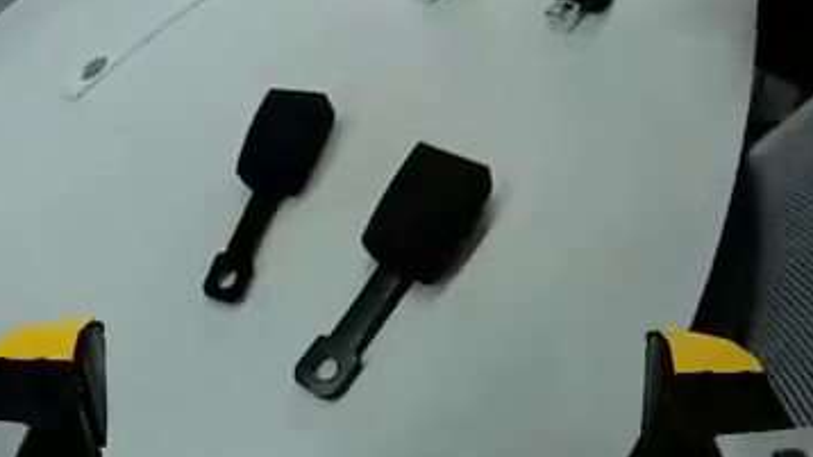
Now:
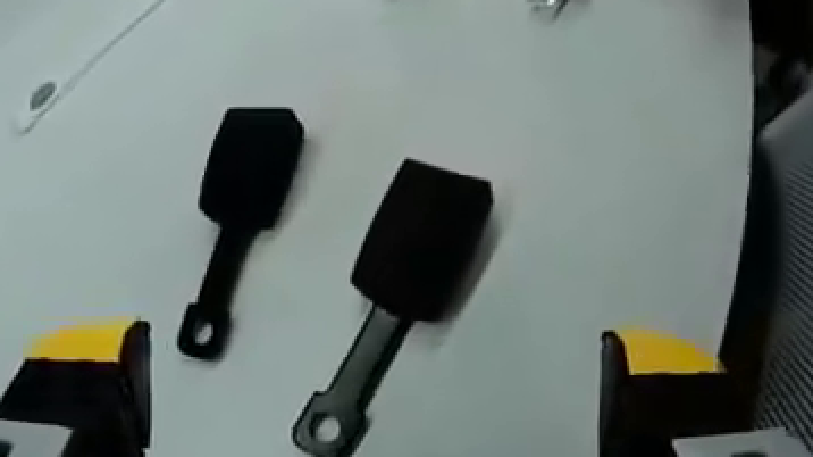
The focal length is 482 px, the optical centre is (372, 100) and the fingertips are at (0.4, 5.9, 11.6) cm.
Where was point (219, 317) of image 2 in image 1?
[243, 266]
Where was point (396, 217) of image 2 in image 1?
[405, 191]
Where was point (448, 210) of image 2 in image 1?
[451, 188]
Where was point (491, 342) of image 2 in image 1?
[485, 304]
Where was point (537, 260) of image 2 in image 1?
[531, 238]
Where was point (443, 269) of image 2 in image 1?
[444, 239]
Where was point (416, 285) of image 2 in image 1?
[418, 250]
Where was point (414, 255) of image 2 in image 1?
[418, 225]
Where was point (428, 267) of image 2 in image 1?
[429, 236]
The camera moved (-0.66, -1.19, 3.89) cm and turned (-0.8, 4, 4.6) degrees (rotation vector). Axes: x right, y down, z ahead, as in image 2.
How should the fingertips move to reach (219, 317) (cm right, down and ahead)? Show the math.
Match in image 1: (243, 266)
Lens distortion: too large to triangulate
Depth ≈ 22.8 cm
Right of the camera ≈ -8.1 cm
Down from the camera ≈ 11.5 cm
From the fingertips = (right, down, depth) - fingertips = (-8.1, 11.5, 22.8) - (0.4, 5.9, 11.6) = (-8.5, 5.6, 11.2) cm
Is that point where the fingertips would close? no
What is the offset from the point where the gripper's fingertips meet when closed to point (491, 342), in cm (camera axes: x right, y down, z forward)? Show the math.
Match in image 1: (485, 304)
Lens distortion: too large to triangulate
Depth ≈ 20.1 cm
Right of the camera ≈ 5.6 cm
Down from the camera ≈ 11.3 cm
From the fingertips = (right, down, depth) - fingertips = (5.6, 11.3, 20.1) - (0.4, 5.9, 11.6) = (5.2, 5.4, 8.5) cm
Is that point where the fingertips would close? no
